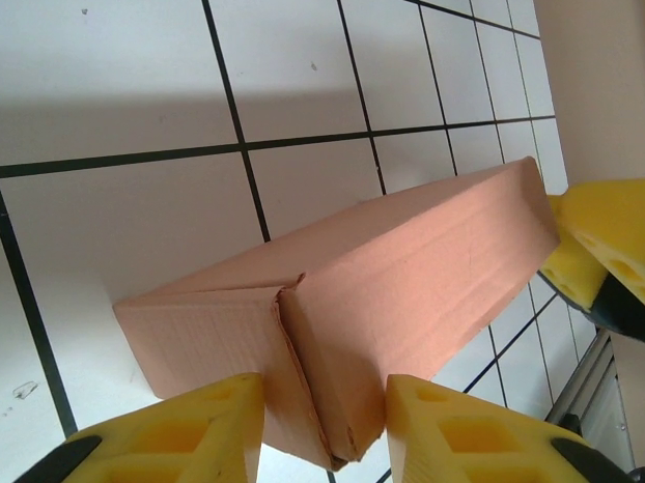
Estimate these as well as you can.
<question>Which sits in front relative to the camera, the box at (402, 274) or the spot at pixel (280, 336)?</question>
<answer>That would be the spot at pixel (280, 336).</answer>
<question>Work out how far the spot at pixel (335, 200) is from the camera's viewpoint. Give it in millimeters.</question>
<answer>The depth is 236 mm.</answer>
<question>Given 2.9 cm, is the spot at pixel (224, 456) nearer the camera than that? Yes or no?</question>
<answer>No.</answer>
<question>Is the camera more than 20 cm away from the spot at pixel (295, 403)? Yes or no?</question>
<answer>No.</answer>
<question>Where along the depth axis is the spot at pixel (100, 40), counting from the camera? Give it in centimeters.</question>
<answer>I'd say 15.7 cm.</answer>
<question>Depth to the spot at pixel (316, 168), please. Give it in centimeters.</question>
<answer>22.9 cm.</answer>
